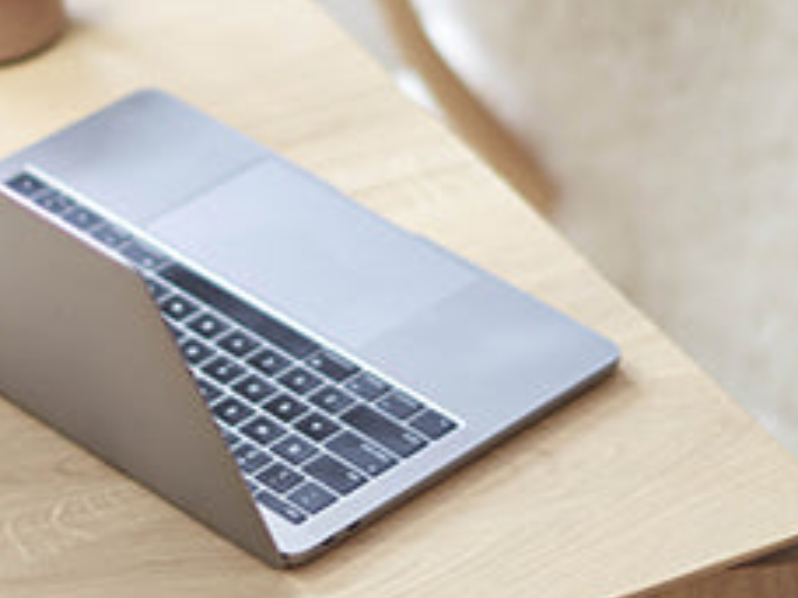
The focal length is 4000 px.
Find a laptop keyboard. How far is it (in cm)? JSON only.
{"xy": [267, 379], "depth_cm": 150.6}
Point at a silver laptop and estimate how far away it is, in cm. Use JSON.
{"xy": [162, 295], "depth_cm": 154.9}
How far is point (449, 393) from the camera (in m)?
1.491
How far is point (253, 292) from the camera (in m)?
1.548
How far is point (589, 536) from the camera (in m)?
1.436
